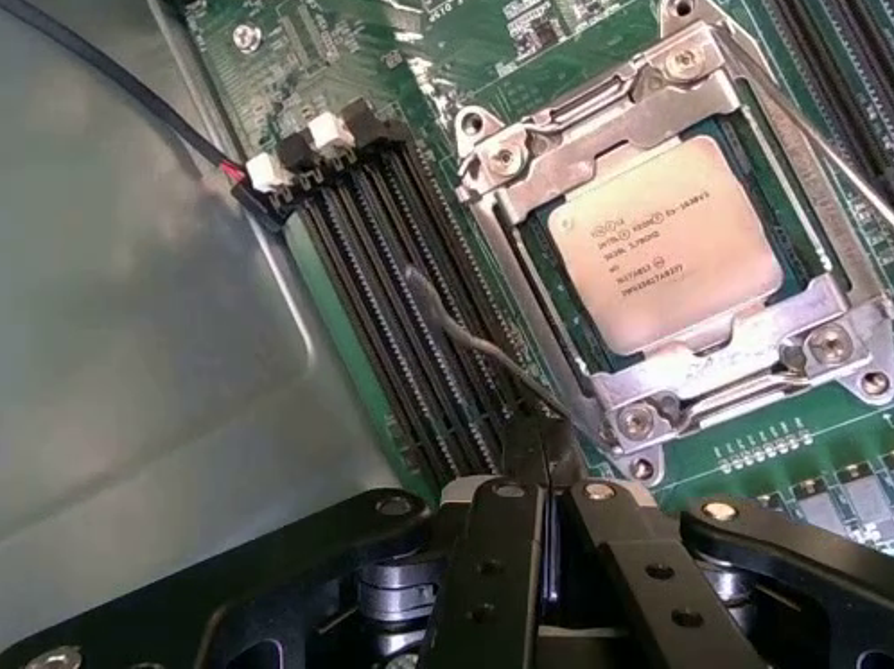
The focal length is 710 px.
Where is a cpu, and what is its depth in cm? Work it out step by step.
Position in the image: (665, 268)
Edges: (575, 286), (750, 203)
Size in pixels = √((750 - 575)² + (286 - 203)²) = 194 px
Real size ≈ 4.3 cm
Depth = focal length · real size / size in pixels = 710 · 4.3 / 194 = 15.7 cm
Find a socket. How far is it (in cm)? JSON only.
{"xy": [512, 192], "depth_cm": 16.9}
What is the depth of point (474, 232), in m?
0.179
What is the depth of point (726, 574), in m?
0.098
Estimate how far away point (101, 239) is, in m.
0.143
